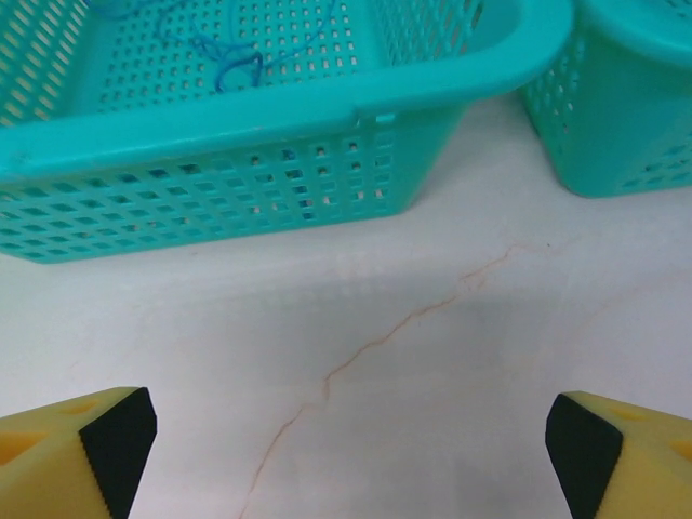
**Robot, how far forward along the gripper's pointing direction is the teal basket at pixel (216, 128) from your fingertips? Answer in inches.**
~1.4 in

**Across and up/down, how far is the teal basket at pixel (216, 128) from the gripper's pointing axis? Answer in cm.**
Left: 3.2 cm; up: 5.5 cm

